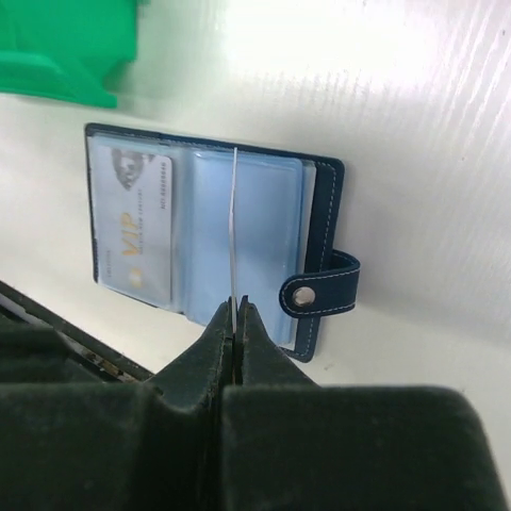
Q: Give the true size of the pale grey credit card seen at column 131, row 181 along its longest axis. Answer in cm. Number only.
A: 9
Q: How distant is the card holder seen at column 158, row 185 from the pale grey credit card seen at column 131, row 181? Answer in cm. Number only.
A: 2
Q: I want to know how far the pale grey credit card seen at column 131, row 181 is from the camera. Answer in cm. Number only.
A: 23
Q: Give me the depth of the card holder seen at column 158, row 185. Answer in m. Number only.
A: 0.22
